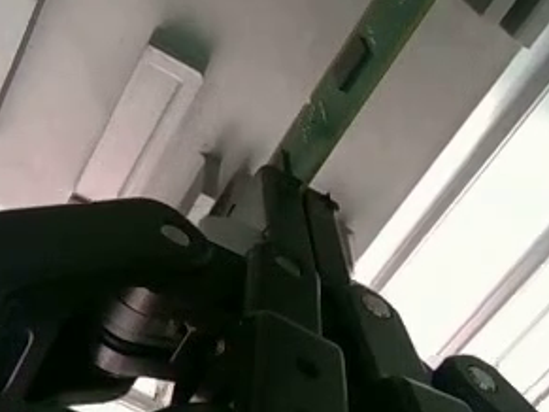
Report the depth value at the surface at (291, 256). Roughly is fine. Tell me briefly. Close to 5 in.
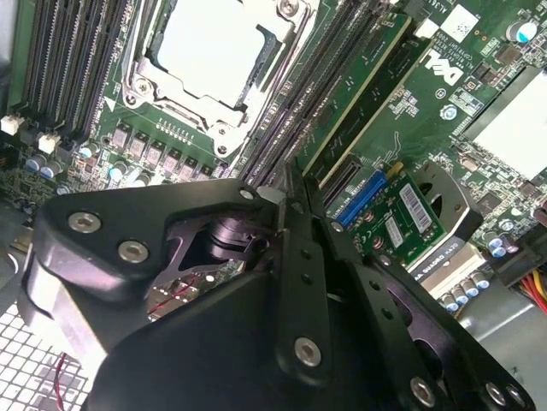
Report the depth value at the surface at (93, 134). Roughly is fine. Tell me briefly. Close to 8 in.
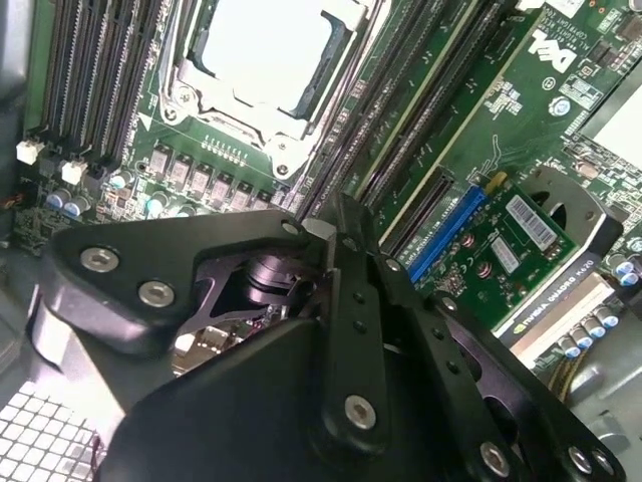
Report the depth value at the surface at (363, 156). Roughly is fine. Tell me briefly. Close to 7 in.
